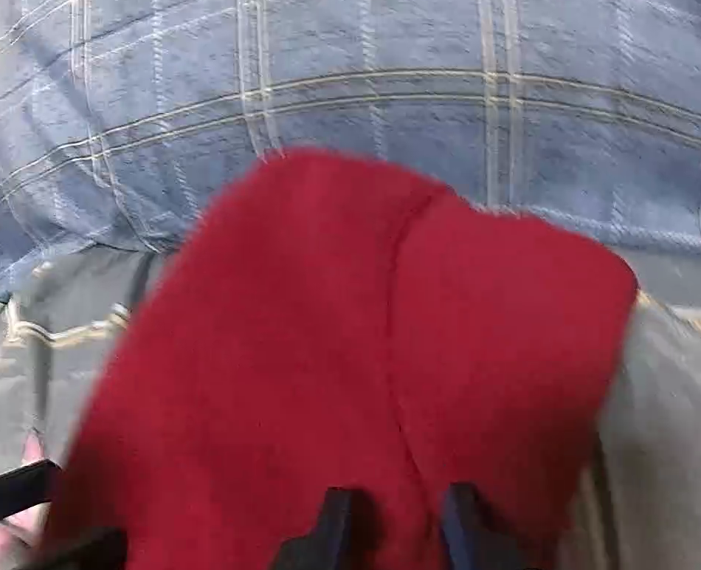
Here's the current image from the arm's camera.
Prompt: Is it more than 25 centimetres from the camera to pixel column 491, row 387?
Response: no

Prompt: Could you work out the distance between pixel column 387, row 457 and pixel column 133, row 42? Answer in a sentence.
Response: The direct distance between pixel column 387, row 457 and pixel column 133, row 42 works out to 33.4 centimetres.

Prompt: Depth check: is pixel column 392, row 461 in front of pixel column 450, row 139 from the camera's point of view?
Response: yes

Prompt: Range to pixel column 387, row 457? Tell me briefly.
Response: The depth at pixel column 387, row 457 is 11.6 centimetres.

